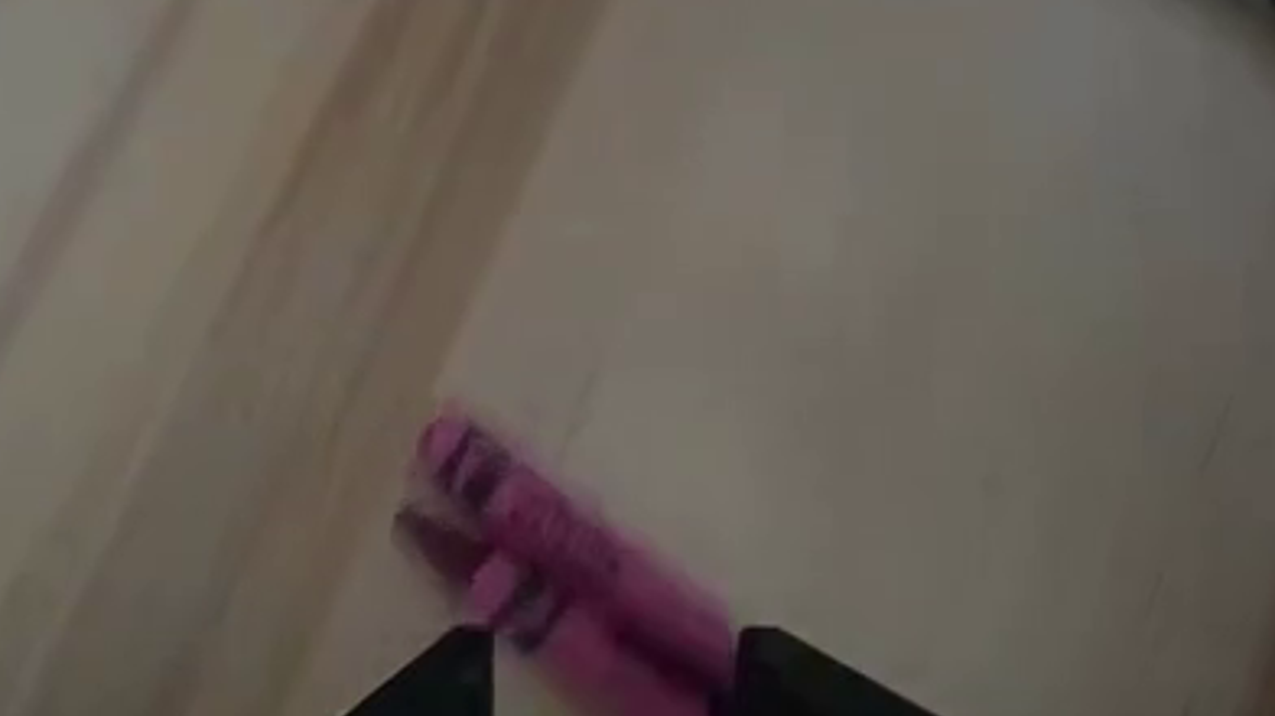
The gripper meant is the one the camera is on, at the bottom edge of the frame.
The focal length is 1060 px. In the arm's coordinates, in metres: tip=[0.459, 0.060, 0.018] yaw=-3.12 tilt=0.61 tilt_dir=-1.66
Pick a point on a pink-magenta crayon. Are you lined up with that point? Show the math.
Pink-magenta crayon: at (525, 509)
Where the gripper would land, going straight down: (602, 692)
Error right in the picture ≈ -0.010 m
Error up in the picture ≈ 0.021 m
Picture right, in the arm's axes = (cos(yaw), sin(yaw)) = (cos(-3.12), sin(-3.12)) = (-1.000, -0.022)
Picture up, in the arm's axes = (-sin(yaw), cos(yaw)) = (0.022, -1.000)
Move = error right × picture right + error up × picture up = -0.010 × (-1.000, -0.022) + 0.021 × (0.022, -1.000) = (0.010, -0.021) m
New position = tip + move = (0.459, 0.060) + (0.010, -0.021) = (0.469, 0.039) m
Length of the move = √(0.010² + (-0.021)²) = 0.023 m
Lined up (within 0.02 m)? 0.023 ≥ 0.02, so no
